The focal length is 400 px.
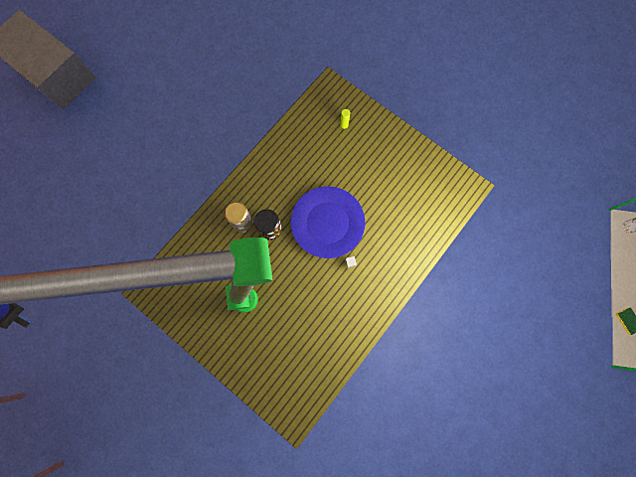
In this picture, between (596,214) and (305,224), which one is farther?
(596,214)

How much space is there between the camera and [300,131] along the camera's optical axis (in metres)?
1.35

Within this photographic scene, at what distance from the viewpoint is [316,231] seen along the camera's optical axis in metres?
1.27

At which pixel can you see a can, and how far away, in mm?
(267, 225), 1169 mm

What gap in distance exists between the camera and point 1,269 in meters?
2.06

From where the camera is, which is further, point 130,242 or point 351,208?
point 130,242

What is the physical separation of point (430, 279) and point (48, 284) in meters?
1.76

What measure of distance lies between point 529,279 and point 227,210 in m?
1.65

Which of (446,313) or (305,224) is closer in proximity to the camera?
(305,224)

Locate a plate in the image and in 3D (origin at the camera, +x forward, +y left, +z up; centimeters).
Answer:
(328, 222), at (128.1, -3.4, 5.3)

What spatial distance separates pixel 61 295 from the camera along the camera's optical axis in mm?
620

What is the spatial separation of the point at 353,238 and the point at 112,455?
5.270 feet

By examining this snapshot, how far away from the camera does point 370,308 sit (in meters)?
1.23

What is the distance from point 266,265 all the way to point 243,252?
40 millimetres

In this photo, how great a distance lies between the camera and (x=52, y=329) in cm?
199.9

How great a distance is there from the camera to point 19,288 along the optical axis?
0.61 m

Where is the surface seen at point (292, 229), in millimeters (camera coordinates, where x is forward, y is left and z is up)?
(1262, 80, 30)

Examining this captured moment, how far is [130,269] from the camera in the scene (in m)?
0.61

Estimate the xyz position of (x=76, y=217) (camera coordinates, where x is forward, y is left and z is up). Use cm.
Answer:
(212.5, 128.9, 11.4)
